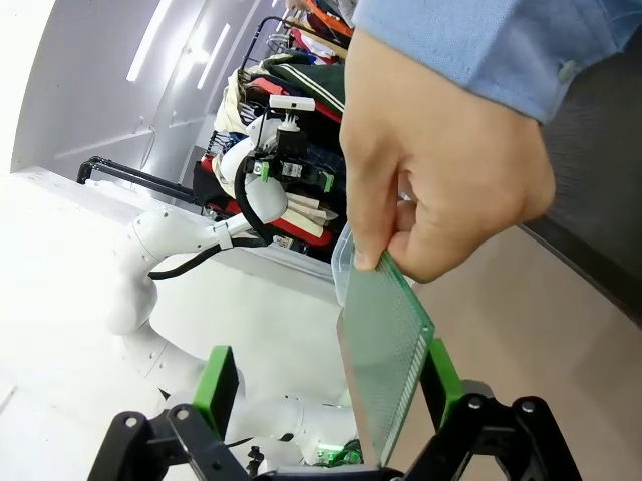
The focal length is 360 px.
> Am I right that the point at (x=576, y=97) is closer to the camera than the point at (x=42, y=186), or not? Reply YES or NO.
YES
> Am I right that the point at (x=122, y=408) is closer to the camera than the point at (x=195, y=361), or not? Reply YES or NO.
NO
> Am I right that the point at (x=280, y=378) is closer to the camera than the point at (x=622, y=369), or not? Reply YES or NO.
NO
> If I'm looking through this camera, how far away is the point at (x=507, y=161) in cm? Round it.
11
